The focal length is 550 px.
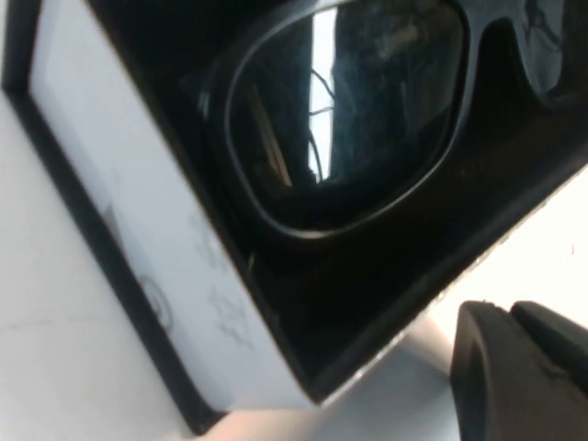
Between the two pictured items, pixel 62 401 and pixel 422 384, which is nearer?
pixel 62 401

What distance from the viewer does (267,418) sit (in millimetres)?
108

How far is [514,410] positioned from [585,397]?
12 millimetres

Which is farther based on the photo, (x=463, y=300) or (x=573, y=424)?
(x=463, y=300)

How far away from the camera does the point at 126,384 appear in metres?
0.10

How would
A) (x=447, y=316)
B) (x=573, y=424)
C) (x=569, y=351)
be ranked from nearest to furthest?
(x=573, y=424) → (x=569, y=351) → (x=447, y=316)

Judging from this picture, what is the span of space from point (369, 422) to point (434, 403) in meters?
0.02

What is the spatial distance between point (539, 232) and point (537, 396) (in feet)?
0.24

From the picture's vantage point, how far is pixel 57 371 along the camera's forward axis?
99mm

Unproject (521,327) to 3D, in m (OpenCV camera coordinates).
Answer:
(0.040, 0.017, 0.098)

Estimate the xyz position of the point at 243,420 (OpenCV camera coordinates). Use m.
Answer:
(-0.009, 0.037, 0.106)

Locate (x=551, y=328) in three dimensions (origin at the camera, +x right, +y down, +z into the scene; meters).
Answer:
(0.045, 0.017, 0.096)

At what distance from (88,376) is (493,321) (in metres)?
0.07

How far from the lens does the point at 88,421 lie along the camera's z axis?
9.8cm

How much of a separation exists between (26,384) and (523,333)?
85 mm

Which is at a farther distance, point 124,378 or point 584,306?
point 584,306

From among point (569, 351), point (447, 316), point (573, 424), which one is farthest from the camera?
point (447, 316)

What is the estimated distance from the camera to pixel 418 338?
0.13 metres

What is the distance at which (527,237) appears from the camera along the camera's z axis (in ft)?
0.45

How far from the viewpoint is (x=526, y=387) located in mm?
76

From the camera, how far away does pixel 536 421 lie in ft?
0.22

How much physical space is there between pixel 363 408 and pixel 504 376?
4.4 centimetres

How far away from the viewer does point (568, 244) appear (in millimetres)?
143
